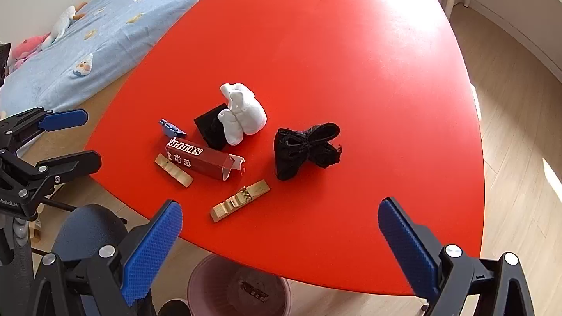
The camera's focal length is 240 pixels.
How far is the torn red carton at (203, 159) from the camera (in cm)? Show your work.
Physical size ≈ 2.8 cm
Edge pixels: (199, 173), (207, 147)
Size in the image = √((207 − 199)² + (173 − 147)²) = 27 px
Depth = focal length × physical size ÷ size in the image = 240 × 2.8 ÷ 27 = 24.9 cm
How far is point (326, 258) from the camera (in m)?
0.175
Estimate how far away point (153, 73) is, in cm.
34.6
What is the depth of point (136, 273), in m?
0.063
